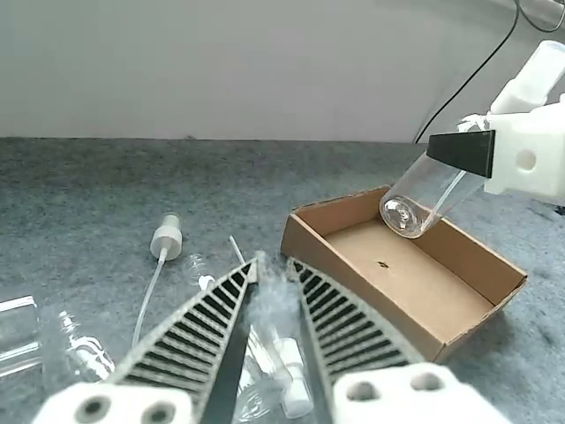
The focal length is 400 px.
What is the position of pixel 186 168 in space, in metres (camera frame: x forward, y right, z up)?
(0.438, -0.106, 0.048)

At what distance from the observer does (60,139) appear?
0.424 m

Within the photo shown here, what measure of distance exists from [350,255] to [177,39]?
289 mm

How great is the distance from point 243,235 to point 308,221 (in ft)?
0.200

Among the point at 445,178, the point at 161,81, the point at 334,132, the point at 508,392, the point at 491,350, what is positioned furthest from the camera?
the point at 334,132

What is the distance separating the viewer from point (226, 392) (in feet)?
0.309

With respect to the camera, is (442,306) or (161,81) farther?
(161,81)

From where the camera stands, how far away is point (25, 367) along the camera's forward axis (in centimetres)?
21.7

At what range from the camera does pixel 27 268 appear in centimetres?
27.3

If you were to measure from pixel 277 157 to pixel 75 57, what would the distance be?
247 mm

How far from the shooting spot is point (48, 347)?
9.07 inches

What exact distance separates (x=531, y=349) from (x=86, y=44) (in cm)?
48.6

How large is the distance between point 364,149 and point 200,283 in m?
0.398

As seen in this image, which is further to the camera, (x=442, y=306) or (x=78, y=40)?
(x=78, y=40)

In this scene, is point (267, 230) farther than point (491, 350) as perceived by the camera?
Yes

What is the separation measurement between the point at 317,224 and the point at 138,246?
15.8 centimetres

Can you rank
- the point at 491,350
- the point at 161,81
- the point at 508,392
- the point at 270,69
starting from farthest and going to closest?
the point at 270,69 → the point at 161,81 → the point at 491,350 → the point at 508,392

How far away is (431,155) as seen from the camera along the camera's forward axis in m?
0.247

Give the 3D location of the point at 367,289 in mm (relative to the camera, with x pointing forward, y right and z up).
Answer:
(285, 61, -55)

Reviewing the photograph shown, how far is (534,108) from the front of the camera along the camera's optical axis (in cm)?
21.3

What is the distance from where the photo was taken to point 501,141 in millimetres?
192

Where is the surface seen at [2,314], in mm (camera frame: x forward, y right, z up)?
(240, -169, -61)

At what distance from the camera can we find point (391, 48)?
1.842 ft
